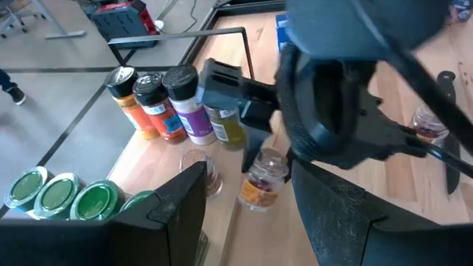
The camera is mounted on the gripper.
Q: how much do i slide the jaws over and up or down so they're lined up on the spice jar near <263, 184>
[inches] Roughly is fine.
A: 1 to the right, then 3 down
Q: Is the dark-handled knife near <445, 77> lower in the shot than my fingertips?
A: no
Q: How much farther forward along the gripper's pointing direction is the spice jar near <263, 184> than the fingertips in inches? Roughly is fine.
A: 4
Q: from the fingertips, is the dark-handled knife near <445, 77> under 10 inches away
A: no
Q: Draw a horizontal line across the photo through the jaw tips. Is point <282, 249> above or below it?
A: below
